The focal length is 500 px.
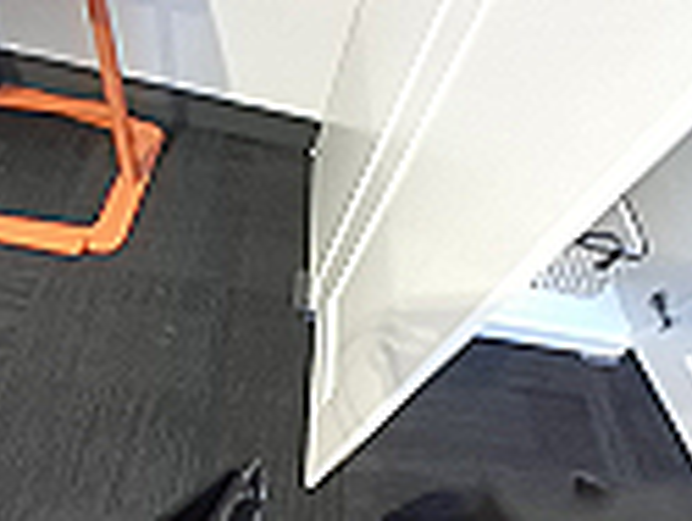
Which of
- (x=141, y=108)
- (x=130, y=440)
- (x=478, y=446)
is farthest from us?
(x=141, y=108)

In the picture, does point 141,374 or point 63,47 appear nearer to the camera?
point 141,374

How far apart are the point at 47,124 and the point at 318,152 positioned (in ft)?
2.17

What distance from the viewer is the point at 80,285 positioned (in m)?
0.94

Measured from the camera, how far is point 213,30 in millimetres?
1125

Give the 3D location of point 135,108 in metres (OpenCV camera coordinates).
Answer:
(-0.542, -0.392, 1.259)

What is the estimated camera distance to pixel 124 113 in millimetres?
966

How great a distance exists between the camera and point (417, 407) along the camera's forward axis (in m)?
1.02

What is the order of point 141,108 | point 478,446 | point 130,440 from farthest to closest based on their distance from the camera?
point 141,108 > point 478,446 > point 130,440

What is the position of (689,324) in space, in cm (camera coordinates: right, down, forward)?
(77.0, 14.4, 114.7)

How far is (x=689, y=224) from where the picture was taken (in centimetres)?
111.5

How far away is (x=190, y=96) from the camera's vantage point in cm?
124.4

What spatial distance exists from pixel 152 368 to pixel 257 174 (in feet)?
1.90

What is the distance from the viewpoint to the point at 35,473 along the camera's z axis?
74.0 cm

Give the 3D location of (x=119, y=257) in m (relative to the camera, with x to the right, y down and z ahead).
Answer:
(-0.471, -0.006, 1.006)

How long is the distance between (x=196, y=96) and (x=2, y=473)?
0.92m

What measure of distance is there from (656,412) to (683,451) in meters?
0.10

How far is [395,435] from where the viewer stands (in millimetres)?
970

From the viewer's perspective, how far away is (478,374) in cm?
112.1

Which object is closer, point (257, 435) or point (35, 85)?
point (257, 435)

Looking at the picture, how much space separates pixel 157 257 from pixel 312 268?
335mm

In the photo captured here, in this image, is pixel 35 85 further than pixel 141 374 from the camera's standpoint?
Yes

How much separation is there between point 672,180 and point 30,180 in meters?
1.43
